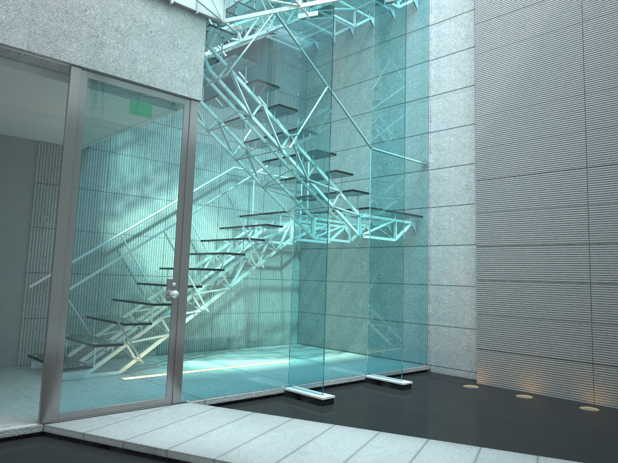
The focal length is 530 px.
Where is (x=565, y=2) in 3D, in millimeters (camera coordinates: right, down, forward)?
(2214, -1819, 4622)

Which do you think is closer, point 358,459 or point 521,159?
point 358,459

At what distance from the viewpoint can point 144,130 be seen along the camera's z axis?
3.46 meters

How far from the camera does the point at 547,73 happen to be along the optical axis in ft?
15.3

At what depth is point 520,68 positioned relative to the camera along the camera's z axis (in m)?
4.86

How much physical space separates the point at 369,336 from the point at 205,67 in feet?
8.84

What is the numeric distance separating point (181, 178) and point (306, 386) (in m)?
1.79

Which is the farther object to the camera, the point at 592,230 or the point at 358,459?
the point at 592,230

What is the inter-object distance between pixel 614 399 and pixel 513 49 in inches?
121

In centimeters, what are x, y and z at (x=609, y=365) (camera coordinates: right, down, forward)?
(229, 116, 408)

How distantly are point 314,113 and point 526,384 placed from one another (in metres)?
2.89

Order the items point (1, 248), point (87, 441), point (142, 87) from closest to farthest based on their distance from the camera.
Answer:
1. point (87, 441)
2. point (142, 87)
3. point (1, 248)

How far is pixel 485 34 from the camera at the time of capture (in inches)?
203

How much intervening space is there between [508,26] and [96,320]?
14.1 feet

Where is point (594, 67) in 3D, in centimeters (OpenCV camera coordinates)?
(234, -119, 439)

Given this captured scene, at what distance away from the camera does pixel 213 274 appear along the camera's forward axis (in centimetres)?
374

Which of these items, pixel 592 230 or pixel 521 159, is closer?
pixel 592 230

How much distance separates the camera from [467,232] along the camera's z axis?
17.3ft

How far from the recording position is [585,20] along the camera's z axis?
447cm

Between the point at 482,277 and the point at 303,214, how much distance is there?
1866 millimetres

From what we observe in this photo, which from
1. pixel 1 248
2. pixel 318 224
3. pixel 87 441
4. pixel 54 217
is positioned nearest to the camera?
pixel 87 441

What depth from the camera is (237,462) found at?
95.2 inches

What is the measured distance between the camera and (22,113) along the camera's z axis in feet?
13.2
